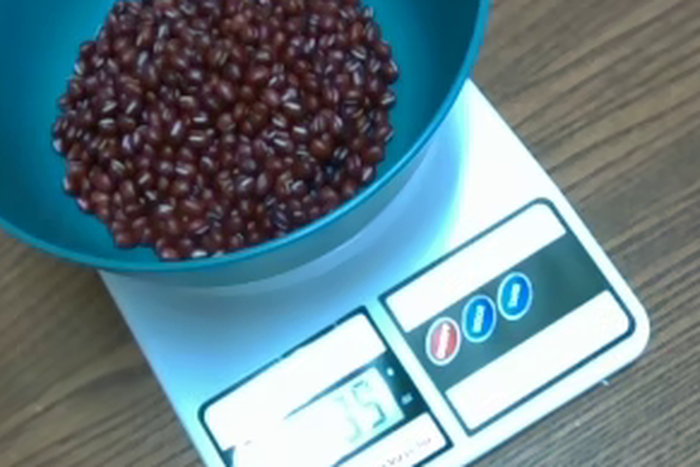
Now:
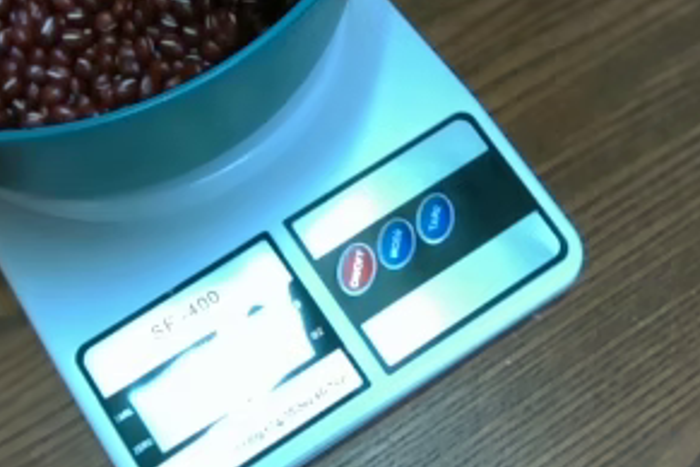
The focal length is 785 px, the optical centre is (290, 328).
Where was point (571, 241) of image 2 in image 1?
[639, 317]
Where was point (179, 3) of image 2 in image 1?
[289, 108]
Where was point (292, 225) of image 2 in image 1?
[386, 300]
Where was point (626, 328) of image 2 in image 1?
[688, 396]
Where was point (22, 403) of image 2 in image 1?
[149, 444]
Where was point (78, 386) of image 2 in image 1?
[199, 438]
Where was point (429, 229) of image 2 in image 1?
[509, 306]
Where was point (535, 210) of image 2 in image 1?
[606, 289]
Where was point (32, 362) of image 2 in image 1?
[156, 408]
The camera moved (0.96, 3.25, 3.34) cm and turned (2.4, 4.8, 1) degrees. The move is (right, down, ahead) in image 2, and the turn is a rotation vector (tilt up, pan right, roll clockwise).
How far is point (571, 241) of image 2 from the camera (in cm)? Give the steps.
Match in image 1: (639, 317)
Lens distortion: small
Corrected for the turn = (639, 317) rotated by (-2.4, -4.8, -1) degrees = (563, 344)
Shift in y = 344 - 241 = 103 px
Pixels from centre = 344 - 328 = 16 px
Depth = (focal length * move down - pixels from centre * move ahead) / shift = (785 * 3.25 - 16 * 3.34) / 103 = (2551.25 - 53.44) / 103 = 2497.81 / 103 = 24.3 cm
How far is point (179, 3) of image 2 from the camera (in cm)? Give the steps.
Match in image 1: (289, 108)
Lens distortion: small
Corrected for the turn = (289, 108) rotated by (-2.4, -4.8, -1) degrees = (220, 143)
Shift in y = 143 - 3 = 140 px
Pixels from centre = 143 - 328 = -185 px
Depth = (focal length * move down - pixels from centre * move ahead) / shift = (785 * 3.25 - (-185) * 3.34) / 140 = (2551.25 - (-617.9)) / 140 = 3169.15 / 140 = 22.6 cm
